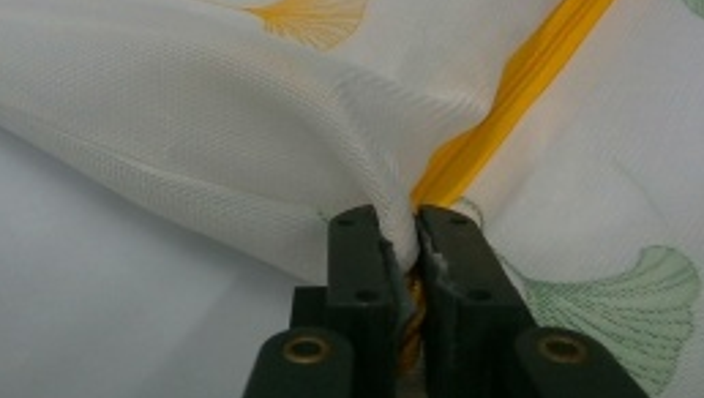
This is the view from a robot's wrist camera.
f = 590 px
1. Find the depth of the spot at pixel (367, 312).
7.4 centimetres.
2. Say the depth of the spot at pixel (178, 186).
11.8 centimetres.
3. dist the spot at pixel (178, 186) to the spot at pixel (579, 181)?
8.7 centimetres.
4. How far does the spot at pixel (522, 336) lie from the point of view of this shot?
7.0 centimetres.
